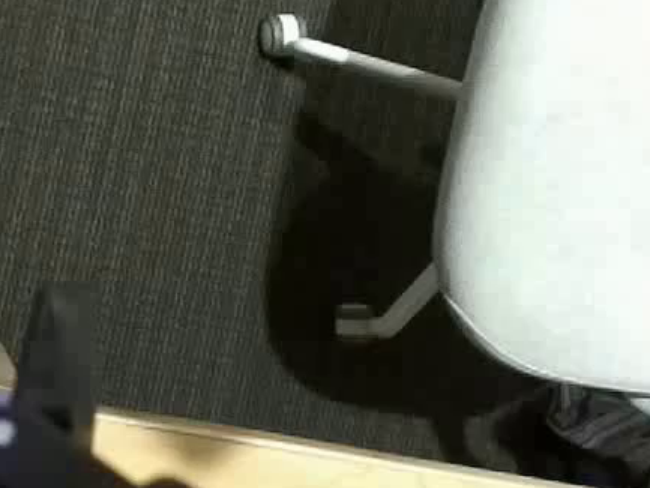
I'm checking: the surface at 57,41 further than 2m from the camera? no
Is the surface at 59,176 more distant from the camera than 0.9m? yes
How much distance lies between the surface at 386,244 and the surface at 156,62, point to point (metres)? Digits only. 0.38
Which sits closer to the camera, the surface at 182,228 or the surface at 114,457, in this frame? surface at 114,457
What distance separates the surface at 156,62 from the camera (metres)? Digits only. 1.31
